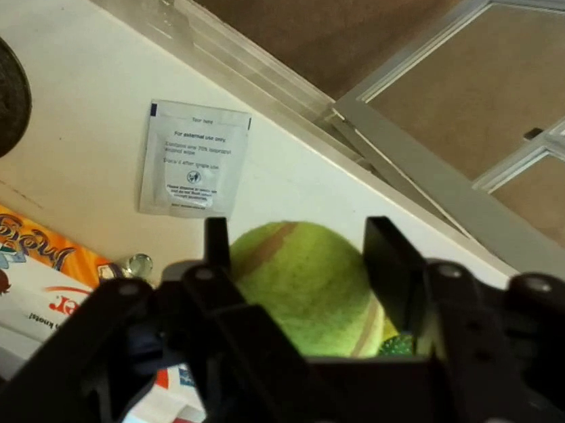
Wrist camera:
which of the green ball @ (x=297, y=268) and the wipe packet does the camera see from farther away wipe packet
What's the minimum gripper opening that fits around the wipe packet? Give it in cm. 6
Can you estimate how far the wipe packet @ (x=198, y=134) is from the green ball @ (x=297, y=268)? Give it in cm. 18
